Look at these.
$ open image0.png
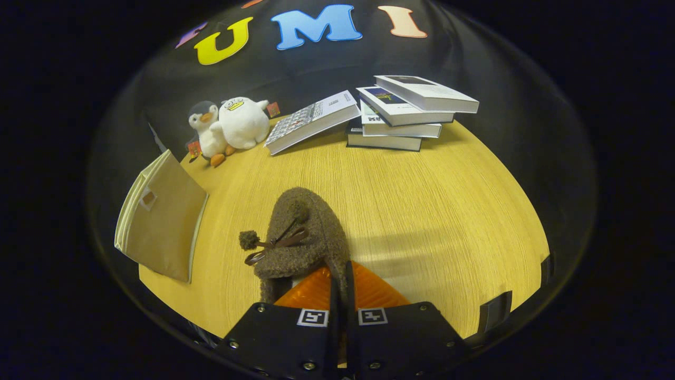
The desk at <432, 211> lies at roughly 235 millimetres from the camera.
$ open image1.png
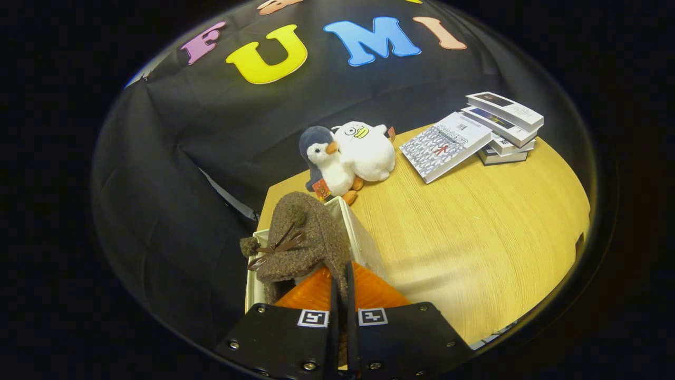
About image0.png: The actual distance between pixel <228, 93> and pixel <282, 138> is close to 561 millimetres.
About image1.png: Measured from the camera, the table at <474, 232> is 270 millimetres away.
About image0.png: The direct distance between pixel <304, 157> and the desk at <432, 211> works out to 285 millimetres.
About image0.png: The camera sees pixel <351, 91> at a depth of 620 millimetres.
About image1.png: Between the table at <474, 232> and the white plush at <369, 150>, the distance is 329 millimetres.
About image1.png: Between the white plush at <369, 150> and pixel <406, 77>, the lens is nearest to the white plush at <369, 150>.
